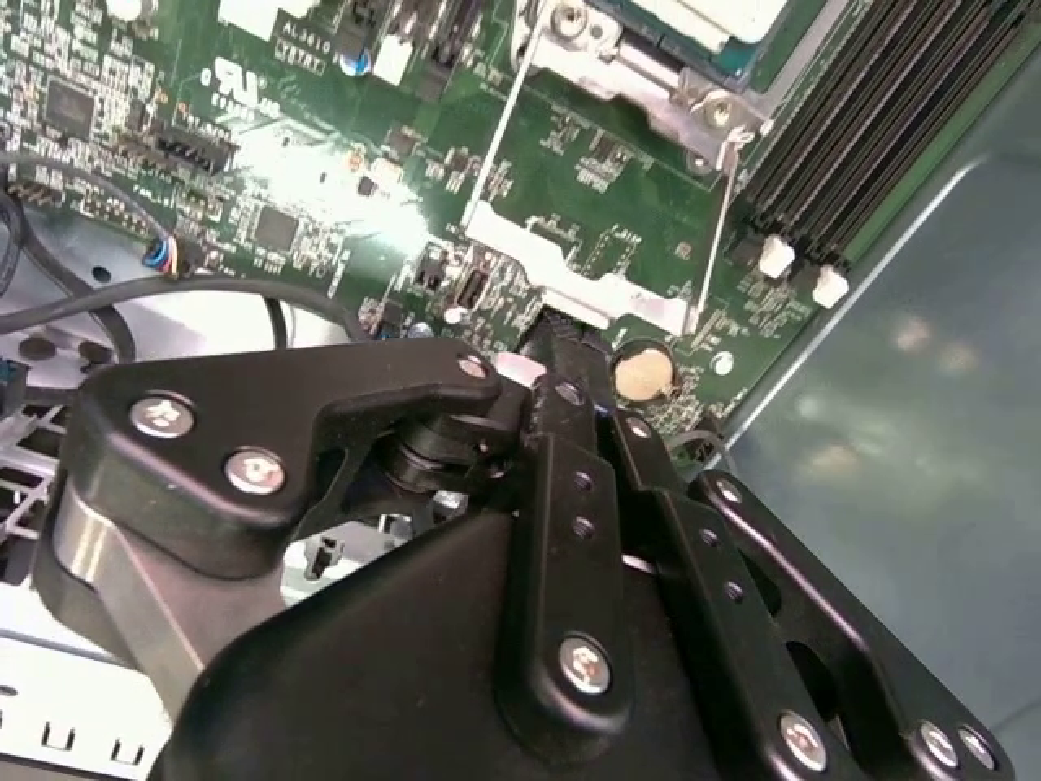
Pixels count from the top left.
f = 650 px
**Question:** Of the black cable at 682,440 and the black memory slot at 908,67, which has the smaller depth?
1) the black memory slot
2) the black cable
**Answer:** 1)

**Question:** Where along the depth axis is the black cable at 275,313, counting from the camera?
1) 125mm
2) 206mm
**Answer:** 2)

